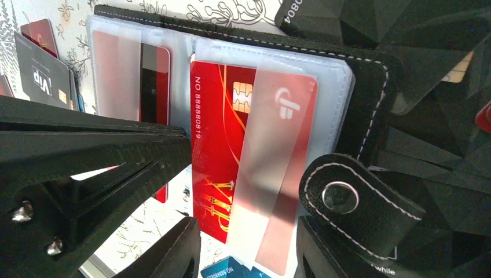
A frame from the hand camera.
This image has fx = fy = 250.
If we moved the red VIP card @ (36, 31) instead of the camera, which way sideways would it need to go to be horizontally centred in the photo? -> right
Is the black VIP card @ (45, 73) at a distance of more than 300 mm from the gripper's fingertips, in a straight line? Reply YES or NO. -> NO
Looking from the red VIP card @ (36, 31) in the image, is the black VIP card @ (45, 73) up or down? -> down
